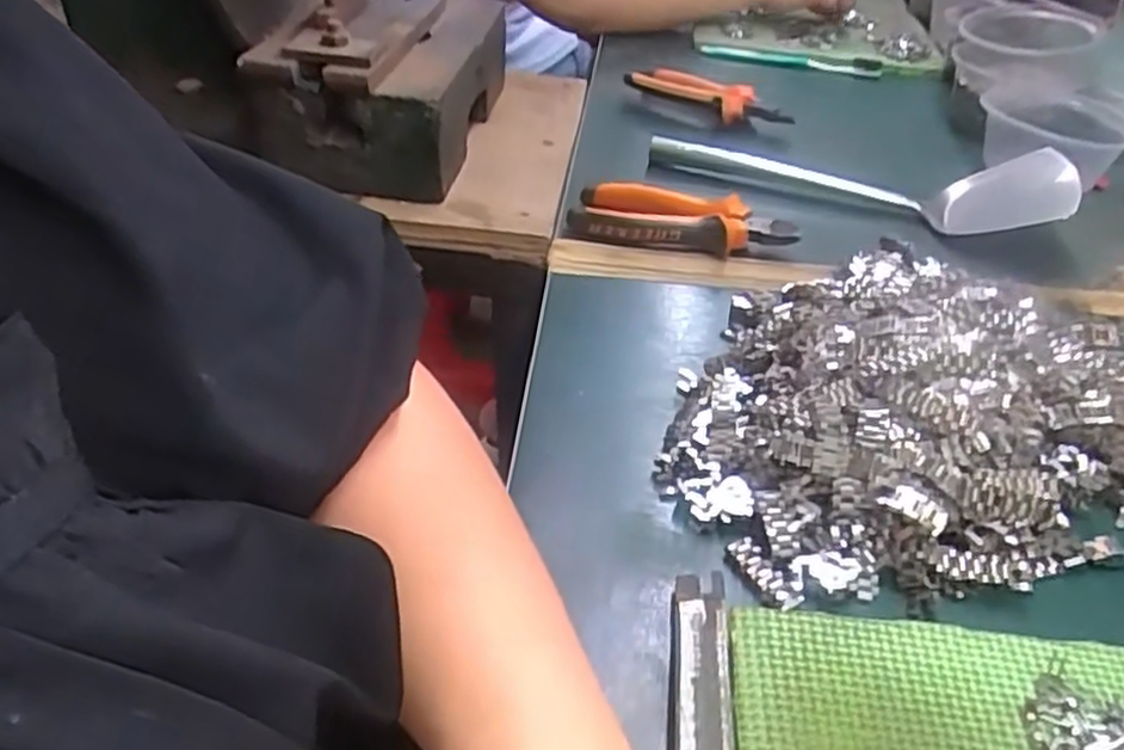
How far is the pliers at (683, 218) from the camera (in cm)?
56.1
